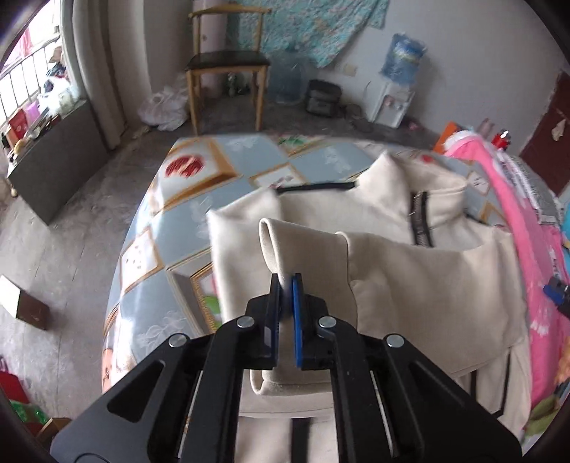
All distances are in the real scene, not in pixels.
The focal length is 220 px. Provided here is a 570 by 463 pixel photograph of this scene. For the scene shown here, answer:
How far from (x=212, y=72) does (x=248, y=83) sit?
0.688 m

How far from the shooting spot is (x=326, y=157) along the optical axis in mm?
331

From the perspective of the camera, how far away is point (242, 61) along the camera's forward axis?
0.813m

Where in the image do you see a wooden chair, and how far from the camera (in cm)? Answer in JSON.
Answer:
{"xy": [226, 64], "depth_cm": 78.1}

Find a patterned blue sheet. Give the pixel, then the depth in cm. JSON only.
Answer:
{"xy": [200, 185], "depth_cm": 26.7}

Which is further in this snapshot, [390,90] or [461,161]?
[390,90]

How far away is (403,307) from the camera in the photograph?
0.165 metres

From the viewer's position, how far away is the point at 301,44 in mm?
1167

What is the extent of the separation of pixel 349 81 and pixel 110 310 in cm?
187.2

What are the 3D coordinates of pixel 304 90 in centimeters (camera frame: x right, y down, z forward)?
(13.1, -97.0, 134.4)

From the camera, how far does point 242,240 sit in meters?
0.205

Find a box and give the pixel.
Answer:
(25, 303)

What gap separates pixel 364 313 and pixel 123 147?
140.4 cm

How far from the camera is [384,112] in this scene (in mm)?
1382

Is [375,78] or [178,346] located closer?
[178,346]

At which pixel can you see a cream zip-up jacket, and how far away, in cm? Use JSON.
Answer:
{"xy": [410, 271], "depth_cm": 17.7}

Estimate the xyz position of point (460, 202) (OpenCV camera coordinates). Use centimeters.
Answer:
(26.6, -3.6, 25.6)

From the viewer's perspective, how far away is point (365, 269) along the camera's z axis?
16.4 centimetres

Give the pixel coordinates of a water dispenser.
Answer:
[392,103]

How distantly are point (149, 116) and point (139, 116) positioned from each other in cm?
9.3

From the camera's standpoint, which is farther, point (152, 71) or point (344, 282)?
point (152, 71)

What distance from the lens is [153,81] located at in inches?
35.88

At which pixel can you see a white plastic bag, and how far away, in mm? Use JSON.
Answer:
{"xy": [164, 107], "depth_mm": 1003}
